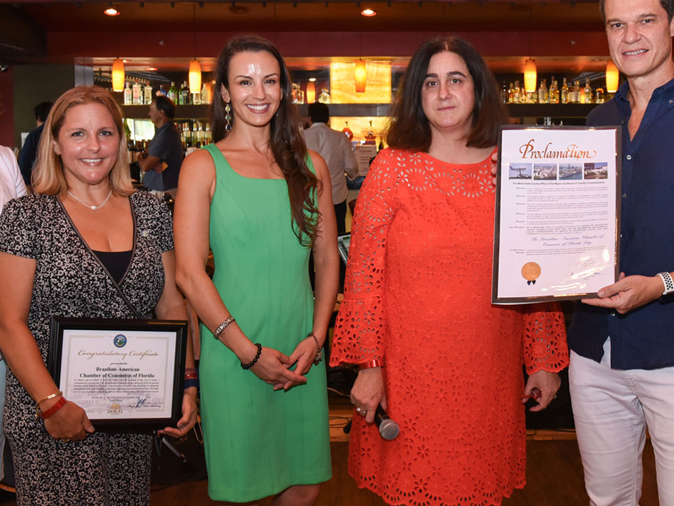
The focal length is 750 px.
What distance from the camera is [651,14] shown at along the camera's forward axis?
1.99 metres

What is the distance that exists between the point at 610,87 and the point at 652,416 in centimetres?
839

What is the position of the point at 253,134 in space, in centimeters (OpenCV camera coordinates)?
(-26, -36, 228)

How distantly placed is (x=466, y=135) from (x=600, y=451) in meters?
0.98

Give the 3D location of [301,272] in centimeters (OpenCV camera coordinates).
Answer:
(-11, 6, 226)

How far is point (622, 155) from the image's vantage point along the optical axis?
6.79 feet

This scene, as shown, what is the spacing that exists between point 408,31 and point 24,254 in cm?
906

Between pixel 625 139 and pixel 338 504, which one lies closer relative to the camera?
pixel 625 139

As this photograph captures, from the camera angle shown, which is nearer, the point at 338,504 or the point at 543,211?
the point at 543,211

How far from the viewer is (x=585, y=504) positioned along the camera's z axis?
136 inches

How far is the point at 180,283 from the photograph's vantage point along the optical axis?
213 cm

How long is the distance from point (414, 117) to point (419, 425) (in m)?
0.87

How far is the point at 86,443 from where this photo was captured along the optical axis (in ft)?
6.40

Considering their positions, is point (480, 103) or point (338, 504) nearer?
point (480, 103)

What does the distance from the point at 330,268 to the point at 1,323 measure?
0.96 m

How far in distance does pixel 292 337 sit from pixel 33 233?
80 centimetres

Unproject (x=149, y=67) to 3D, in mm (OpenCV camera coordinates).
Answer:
(-2710, -2678, 10643)

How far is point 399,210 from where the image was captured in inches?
82.3

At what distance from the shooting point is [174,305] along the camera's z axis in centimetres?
216

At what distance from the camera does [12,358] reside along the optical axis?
6.22 ft

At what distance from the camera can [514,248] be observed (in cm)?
188
